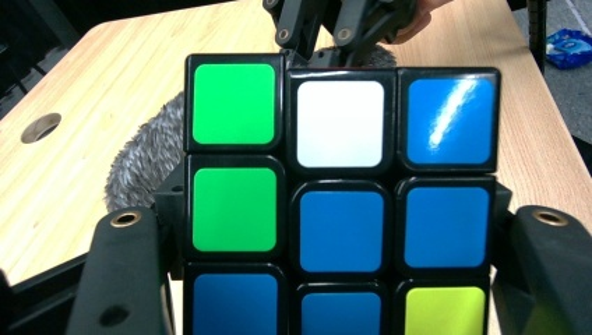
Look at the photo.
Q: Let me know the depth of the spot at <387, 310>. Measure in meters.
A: 0.07 meters
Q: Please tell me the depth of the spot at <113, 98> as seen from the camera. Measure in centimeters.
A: 36 centimeters
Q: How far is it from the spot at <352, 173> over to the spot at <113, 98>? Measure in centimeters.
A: 39 centimeters
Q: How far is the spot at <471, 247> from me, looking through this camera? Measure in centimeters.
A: 7 centimeters
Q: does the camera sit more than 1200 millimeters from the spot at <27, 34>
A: yep
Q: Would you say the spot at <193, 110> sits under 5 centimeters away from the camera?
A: nope
